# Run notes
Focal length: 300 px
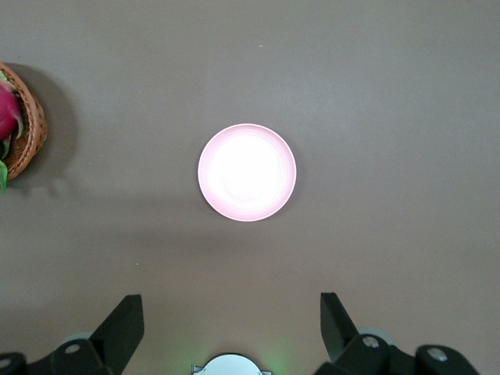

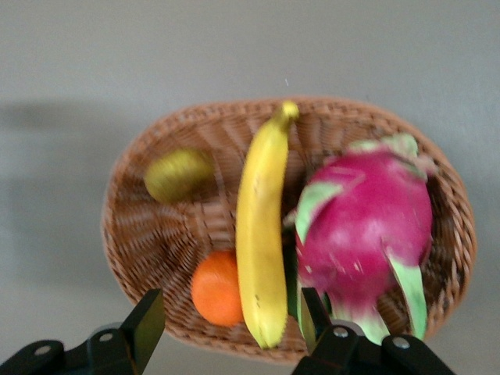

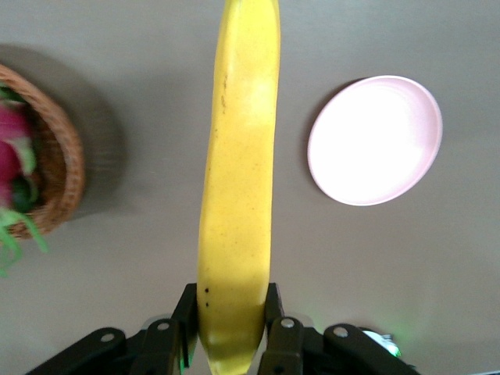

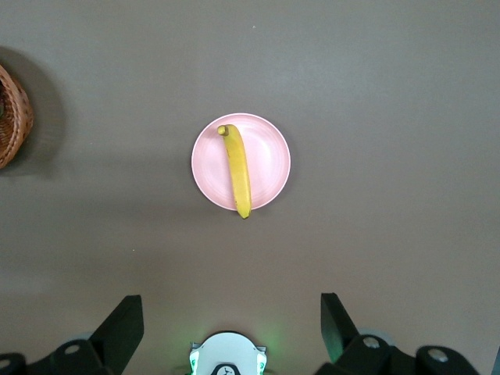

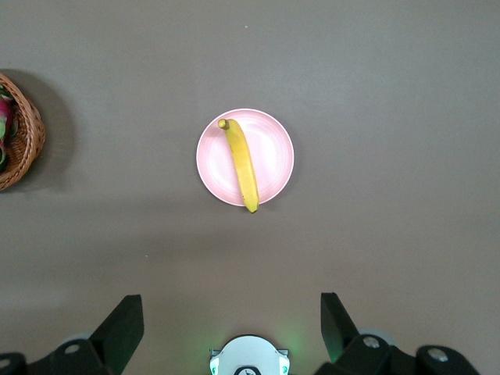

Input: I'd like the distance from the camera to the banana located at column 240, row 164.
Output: It's 59 centimetres away.
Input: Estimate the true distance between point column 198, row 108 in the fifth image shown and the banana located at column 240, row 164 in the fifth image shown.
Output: 15 centimetres or so.
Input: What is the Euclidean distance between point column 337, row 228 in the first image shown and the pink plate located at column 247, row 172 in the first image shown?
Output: My estimate is 23 centimetres.
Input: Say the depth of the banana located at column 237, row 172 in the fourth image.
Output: About 58 centimetres.
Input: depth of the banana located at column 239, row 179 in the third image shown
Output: Roughly 13 centimetres.
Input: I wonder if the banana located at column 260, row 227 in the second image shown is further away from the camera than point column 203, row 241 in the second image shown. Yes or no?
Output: no
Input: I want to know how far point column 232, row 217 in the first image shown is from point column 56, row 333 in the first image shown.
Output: approx 50 centimetres
